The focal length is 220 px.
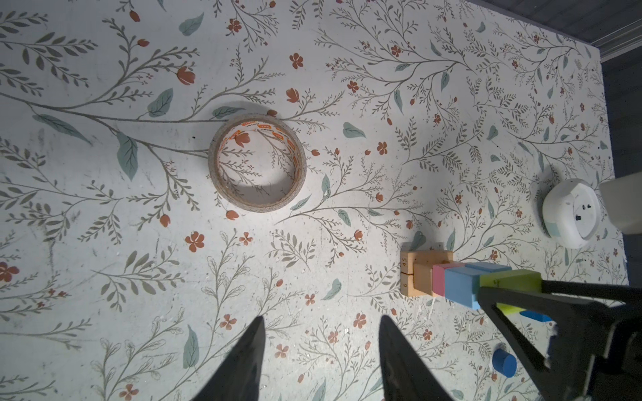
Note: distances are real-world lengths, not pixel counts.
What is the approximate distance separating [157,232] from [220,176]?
7.4cm

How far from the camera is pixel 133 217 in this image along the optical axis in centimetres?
19.9

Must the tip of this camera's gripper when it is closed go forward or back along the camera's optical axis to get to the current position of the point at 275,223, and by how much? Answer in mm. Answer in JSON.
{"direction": "forward", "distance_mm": 147}

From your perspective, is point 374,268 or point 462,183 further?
point 462,183

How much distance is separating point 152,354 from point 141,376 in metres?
0.02

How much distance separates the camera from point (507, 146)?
380 millimetres

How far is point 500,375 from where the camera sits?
33.8 centimetres

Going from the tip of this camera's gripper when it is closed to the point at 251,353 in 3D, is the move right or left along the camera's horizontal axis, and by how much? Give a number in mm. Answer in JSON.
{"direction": "left", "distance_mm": 22}

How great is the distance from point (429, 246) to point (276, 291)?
0.691ft

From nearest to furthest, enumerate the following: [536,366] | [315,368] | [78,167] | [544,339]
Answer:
1. [536,366]
2. [78,167]
3. [315,368]
4. [544,339]

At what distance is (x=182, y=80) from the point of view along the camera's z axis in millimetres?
219

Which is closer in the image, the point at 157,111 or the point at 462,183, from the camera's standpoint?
the point at 157,111

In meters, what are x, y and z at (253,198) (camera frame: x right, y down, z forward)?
(-0.070, -0.002, 0.234)

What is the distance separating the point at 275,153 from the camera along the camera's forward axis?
0.24m

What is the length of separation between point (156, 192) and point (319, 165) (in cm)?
16.2

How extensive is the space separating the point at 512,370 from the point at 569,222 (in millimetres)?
230

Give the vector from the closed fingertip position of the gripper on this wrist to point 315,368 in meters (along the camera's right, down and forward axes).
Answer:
(-0.006, 0.119, 0.150)

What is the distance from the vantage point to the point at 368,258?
276 millimetres

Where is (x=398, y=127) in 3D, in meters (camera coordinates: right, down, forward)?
(0.104, -0.092, 0.304)

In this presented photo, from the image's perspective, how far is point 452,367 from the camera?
0.31 metres

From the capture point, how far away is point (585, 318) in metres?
0.12

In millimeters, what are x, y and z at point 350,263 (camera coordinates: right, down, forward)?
(34, 70, 267)

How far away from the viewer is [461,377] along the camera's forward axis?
31.3cm

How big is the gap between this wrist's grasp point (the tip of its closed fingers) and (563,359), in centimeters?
15.5

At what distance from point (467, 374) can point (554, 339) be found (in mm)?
237

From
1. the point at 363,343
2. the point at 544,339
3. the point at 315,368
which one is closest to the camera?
the point at 315,368

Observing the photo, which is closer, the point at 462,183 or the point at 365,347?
the point at 365,347
